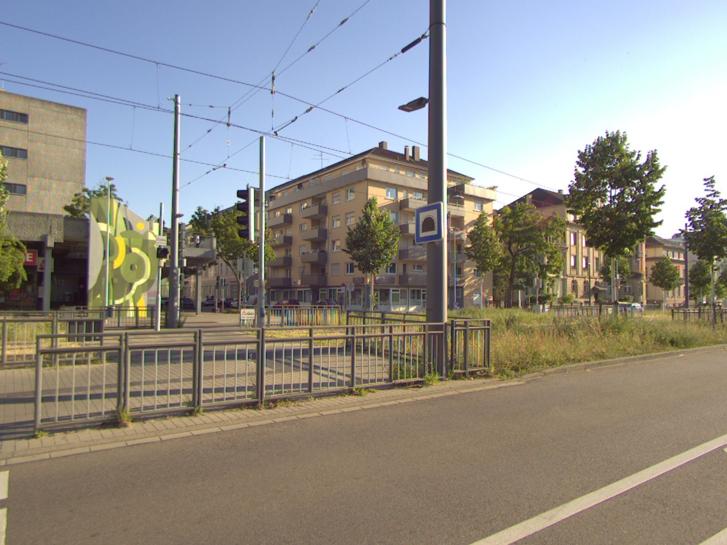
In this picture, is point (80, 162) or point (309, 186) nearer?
point (80, 162)

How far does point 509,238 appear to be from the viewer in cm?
6067

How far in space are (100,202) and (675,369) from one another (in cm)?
3474

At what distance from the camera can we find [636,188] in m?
14.9

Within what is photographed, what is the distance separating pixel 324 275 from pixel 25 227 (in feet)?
108

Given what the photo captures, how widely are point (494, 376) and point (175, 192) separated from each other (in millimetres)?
16979

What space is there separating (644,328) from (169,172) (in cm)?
1881

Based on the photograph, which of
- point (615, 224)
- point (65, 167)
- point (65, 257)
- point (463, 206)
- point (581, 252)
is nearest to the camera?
point (615, 224)

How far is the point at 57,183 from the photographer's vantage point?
48.2 metres

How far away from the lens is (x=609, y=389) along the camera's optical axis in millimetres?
7445

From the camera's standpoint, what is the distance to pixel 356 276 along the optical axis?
172ft

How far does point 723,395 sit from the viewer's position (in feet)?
23.5

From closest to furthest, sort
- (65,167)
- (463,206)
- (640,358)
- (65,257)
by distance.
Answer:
(640,358), (65,257), (65,167), (463,206)

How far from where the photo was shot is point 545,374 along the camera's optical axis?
28.2ft

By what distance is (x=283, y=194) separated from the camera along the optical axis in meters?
65.6

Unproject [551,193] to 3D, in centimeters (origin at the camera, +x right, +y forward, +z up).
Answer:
(3143, 8101, 1278)

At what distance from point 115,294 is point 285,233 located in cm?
3243

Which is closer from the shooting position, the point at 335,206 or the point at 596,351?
the point at 596,351

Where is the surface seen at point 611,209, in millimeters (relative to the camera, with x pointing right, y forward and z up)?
(7864, 15458, 1924)

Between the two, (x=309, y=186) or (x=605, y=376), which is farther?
(x=309, y=186)

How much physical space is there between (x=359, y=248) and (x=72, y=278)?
36175mm

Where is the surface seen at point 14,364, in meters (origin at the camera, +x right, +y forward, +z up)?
(-5.99, 7.76, -1.52)

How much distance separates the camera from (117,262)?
33.4 m
